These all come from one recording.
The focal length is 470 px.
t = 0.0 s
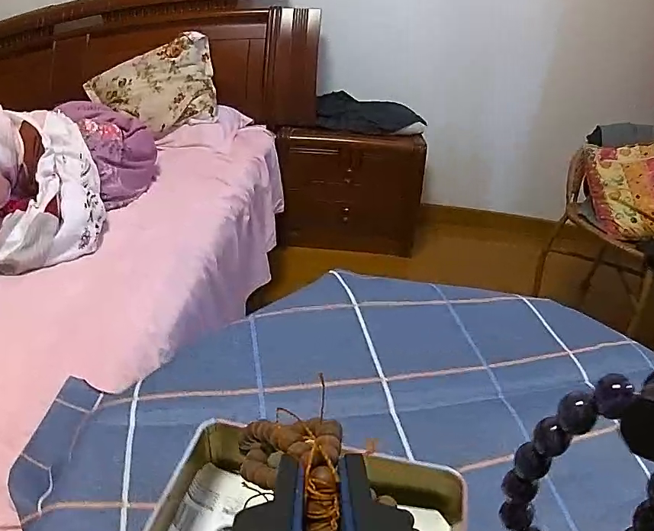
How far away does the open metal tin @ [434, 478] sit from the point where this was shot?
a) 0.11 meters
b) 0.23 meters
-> b) 0.23 meters
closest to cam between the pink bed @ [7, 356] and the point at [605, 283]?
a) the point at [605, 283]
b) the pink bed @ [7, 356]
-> b) the pink bed @ [7, 356]
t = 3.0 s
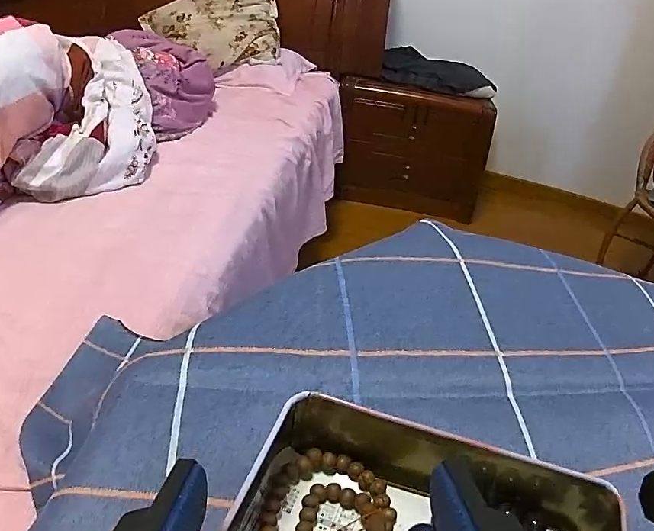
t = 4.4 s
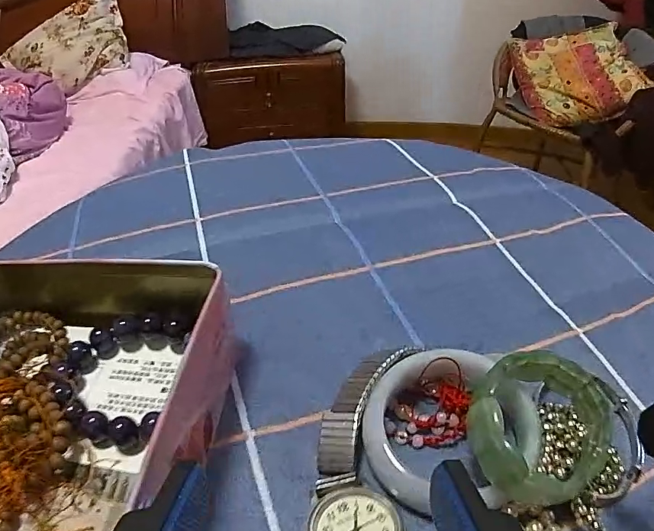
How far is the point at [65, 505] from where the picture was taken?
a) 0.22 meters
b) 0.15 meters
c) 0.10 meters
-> b) 0.15 meters
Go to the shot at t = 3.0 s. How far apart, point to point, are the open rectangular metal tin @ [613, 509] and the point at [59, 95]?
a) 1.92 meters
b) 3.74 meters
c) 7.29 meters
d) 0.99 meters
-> d) 0.99 meters
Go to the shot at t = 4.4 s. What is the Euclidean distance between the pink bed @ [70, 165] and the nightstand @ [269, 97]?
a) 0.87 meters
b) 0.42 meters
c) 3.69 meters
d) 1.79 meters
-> a) 0.87 meters
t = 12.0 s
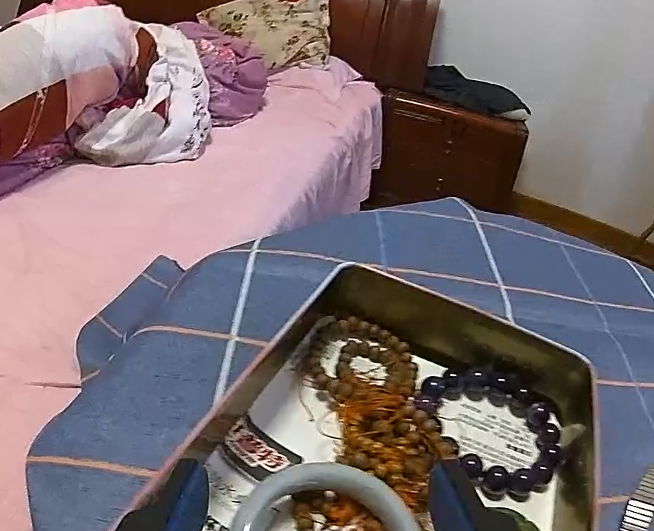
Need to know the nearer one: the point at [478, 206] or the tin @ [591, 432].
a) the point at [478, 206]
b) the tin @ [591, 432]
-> b) the tin @ [591, 432]
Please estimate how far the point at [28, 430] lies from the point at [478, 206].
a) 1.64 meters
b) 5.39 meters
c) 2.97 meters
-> a) 1.64 meters
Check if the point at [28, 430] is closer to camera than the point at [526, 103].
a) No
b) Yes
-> b) Yes
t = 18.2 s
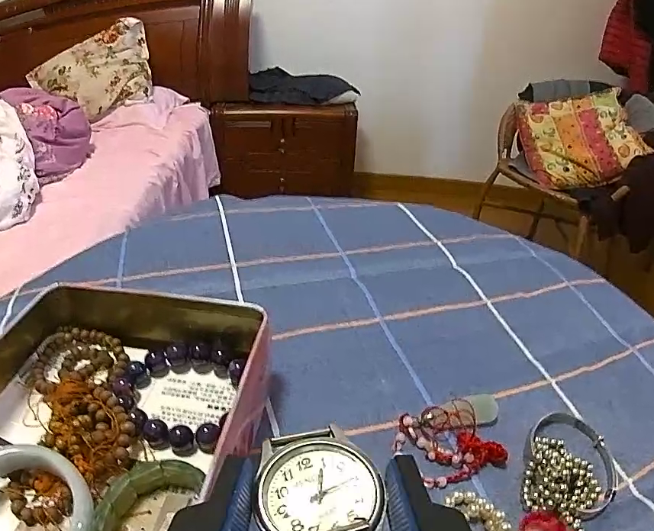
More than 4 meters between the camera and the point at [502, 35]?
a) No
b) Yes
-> a) No
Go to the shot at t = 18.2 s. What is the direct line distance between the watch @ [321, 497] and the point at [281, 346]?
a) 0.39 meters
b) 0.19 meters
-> b) 0.19 meters
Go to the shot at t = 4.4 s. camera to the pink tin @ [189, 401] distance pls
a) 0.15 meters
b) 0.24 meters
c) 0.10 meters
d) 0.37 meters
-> a) 0.15 meters
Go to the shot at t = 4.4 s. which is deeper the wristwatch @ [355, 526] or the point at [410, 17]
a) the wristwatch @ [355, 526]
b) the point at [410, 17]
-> b) the point at [410, 17]
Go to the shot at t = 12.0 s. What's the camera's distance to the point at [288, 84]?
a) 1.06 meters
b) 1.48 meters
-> b) 1.48 meters
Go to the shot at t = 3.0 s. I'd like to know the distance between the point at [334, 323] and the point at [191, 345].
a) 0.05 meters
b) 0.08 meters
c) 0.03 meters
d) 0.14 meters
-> b) 0.08 meters
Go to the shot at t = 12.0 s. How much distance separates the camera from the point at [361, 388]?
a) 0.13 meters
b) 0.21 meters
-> b) 0.21 meters
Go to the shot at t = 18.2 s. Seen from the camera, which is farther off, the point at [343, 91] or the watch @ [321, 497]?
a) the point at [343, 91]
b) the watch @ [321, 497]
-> a) the point at [343, 91]
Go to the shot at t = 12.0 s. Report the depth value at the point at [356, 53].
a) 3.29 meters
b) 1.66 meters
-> b) 1.66 meters
